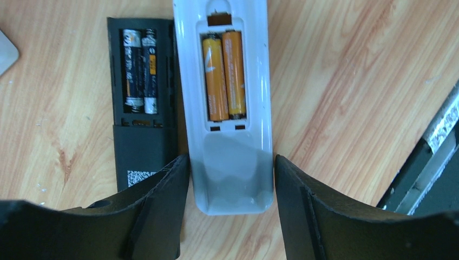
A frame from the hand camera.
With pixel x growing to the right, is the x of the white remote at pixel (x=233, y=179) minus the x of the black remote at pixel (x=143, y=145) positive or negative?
Positive

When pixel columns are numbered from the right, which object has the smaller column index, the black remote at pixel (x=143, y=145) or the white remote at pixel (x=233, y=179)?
The white remote

